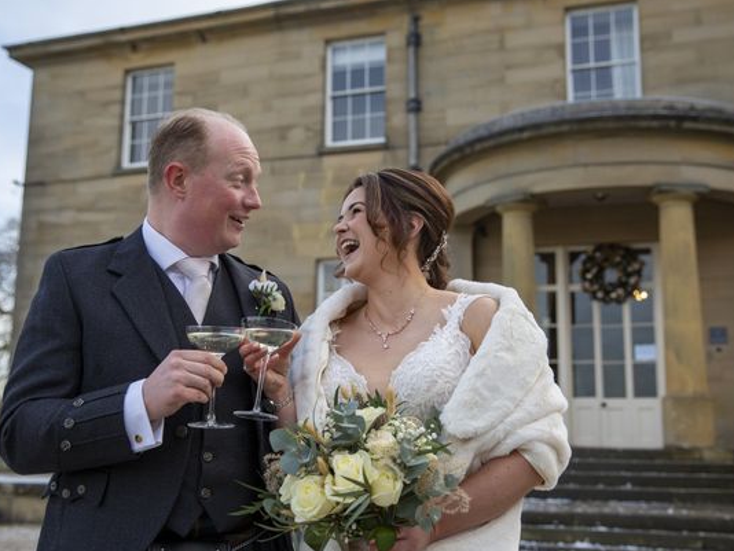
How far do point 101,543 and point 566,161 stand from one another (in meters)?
9.68

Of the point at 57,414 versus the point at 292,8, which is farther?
the point at 292,8

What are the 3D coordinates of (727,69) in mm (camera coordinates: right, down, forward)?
(5712, -3264, 12137)

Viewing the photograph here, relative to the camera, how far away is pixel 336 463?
6.39 ft

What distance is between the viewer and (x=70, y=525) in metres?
2.07

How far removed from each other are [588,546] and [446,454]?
6480 mm

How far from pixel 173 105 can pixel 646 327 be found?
10.1m

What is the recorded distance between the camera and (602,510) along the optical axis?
847 cm

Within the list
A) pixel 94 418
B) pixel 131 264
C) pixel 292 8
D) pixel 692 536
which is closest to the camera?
pixel 94 418

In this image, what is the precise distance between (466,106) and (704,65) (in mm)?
3868

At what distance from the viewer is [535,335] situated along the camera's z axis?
7.88 feet

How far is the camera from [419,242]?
9.13 feet

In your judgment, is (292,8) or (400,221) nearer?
(400,221)

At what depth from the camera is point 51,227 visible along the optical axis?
644 inches

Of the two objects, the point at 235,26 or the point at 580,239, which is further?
the point at 235,26

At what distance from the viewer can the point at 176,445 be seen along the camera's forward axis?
2181 millimetres

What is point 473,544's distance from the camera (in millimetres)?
2285

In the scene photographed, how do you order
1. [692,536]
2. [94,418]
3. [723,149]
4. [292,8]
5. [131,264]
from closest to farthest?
1. [94,418]
2. [131,264]
3. [692,536]
4. [723,149]
5. [292,8]

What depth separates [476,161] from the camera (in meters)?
11.7

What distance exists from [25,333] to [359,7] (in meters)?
13.3

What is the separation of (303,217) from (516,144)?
4.69 meters

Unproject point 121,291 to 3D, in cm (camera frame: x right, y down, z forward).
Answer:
(-72, 5, 228)

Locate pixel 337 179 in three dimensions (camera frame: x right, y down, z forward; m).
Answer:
(-0.54, -1.76, 14.18)
